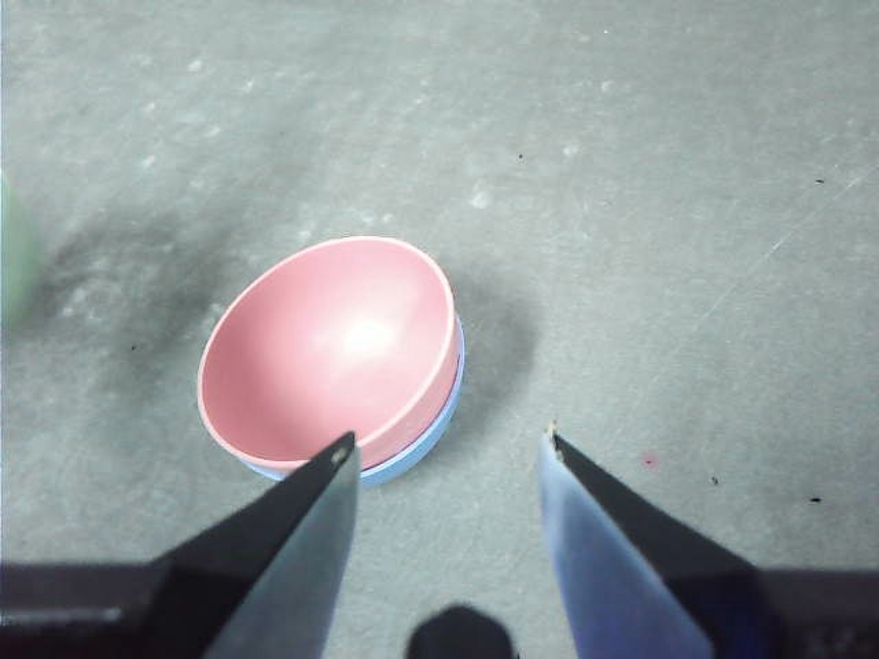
[request] How far ahead along the tool axis is the blue bowl at [426, 440] from the TCP? (Unit: inches) Reply in plain English.
[reply] 6.5 in.
[request] can u tell if the red bowl at [330, 350] is left or right of gripper
Reply in plain English.
[reply] Looks like left.
[request] From where this photo was taken, how far away is the red bowl at [330, 350]? (Unit: inches) Reply in plain English.
[reply] About 16.3 in.
[request] The blue bowl at [426, 440], relative to the gripper: left side or right side? Reply in plain English.
[reply] Left!
